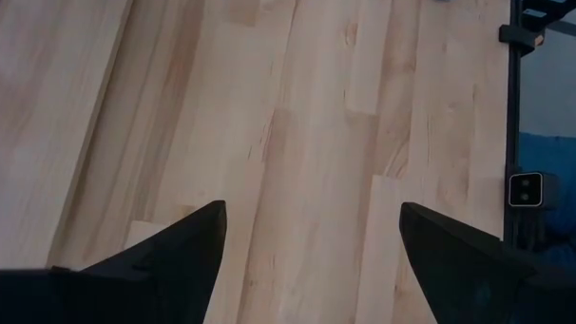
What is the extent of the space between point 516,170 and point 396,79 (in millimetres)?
212

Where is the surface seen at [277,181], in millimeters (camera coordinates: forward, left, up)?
(377, 13, -25)

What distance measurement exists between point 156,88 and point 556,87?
6.540 ft

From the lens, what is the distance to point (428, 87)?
1.413 feet

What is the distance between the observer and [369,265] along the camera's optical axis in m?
0.376

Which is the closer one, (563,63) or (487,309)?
(487,309)

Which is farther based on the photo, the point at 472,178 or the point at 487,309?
the point at 472,178

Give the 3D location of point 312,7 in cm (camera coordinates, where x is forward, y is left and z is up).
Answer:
(42.5, -3.4, 21.4)

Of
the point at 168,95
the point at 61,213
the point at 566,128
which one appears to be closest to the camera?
the point at 61,213

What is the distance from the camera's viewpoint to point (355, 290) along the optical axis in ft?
1.207

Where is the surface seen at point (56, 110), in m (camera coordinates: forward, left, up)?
(0.311, 0.233, 0.052)

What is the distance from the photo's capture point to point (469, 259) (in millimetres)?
74

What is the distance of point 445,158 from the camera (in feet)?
1.365

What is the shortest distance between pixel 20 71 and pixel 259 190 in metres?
0.273

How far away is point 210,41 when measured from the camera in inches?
15.56

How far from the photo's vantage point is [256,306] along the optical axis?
34.9cm

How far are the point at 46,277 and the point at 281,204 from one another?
0.342 m

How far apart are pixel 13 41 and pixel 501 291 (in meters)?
0.437

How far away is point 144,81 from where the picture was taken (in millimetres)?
374

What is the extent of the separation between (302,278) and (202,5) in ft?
1.207

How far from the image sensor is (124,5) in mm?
341

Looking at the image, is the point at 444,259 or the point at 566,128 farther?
the point at 566,128

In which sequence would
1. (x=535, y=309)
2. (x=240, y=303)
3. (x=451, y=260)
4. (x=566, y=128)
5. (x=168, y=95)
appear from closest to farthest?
1. (x=535, y=309)
2. (x=451, y=260)
3. (x=240, y=303)
4. (x=168, y=95)
5. (x=566, y=128)
